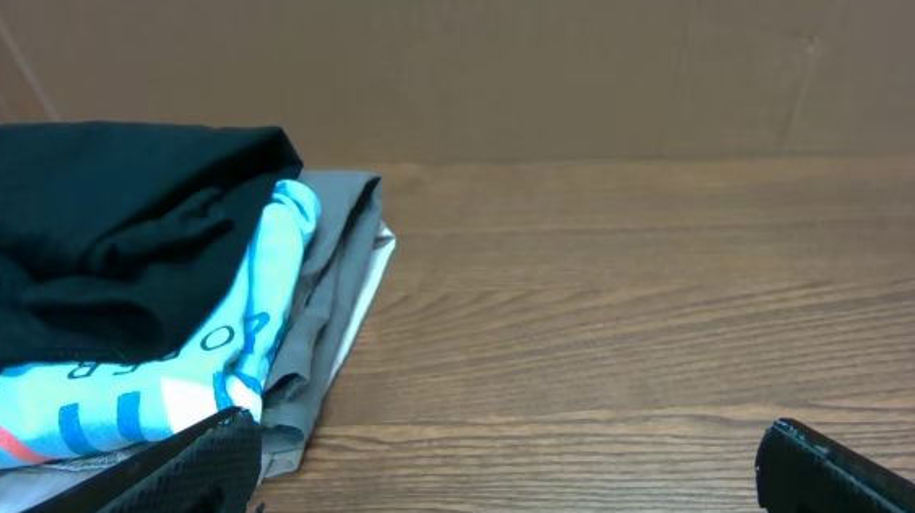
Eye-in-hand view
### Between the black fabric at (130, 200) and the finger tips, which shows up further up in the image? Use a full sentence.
The black fabric at (130, 200) is further up in the image.

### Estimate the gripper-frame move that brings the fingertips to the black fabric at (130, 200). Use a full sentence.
You'd move 19.8 centimeters to the left, 2.3 centimeters down and 18.3 centimeters forward.

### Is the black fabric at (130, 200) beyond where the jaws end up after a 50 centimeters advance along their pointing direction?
no

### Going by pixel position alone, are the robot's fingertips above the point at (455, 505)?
Yes.

